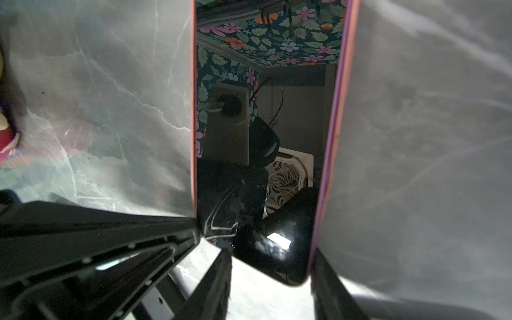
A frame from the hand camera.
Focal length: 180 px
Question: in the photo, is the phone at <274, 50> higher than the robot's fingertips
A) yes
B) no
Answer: A) yes

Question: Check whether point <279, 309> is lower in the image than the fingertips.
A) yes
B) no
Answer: A) yes

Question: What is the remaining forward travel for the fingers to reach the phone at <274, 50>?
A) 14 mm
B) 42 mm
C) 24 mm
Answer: B) 42 mm

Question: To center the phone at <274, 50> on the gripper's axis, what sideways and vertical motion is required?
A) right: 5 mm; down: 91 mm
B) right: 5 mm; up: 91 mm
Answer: B) right: 5 mm; up: 91 mm

